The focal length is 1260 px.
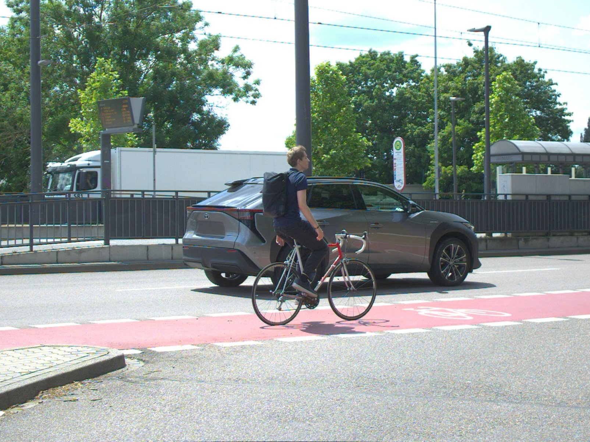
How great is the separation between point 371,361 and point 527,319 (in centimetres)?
400

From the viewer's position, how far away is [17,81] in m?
73.0

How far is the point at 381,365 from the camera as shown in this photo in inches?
429

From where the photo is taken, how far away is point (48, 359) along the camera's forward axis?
10.3 meters

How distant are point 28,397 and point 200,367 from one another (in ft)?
7.57

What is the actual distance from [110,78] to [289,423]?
49851mm

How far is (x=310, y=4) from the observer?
81.6ft

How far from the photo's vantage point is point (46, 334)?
41.6 feet

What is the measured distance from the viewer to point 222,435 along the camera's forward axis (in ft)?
26.1

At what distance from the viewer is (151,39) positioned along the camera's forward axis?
7085 centimetres

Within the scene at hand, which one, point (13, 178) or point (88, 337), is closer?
point (88, 337)

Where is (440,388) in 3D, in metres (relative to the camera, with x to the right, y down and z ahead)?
(1.12, 1.28, 9.75)

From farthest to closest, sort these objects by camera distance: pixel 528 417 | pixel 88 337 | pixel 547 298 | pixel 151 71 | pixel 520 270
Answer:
pixel 151 71 > pixel 520 270 > pixel 547 298 > pixel 88 337 > pixel 528 417

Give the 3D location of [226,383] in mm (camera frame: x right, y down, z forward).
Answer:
(-522, 1245, 9703)

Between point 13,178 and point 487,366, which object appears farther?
point 13,178

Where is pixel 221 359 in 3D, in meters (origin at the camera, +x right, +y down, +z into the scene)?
(-0.65, 1.22, 11.22)

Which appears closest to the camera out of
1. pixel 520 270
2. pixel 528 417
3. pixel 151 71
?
pixel 528 417

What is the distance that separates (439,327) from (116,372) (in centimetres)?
470

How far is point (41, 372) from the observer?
966cm

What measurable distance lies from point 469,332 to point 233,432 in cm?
587

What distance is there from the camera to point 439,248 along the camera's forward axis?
18.2 m

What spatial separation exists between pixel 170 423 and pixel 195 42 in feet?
228

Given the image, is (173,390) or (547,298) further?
(547,298)
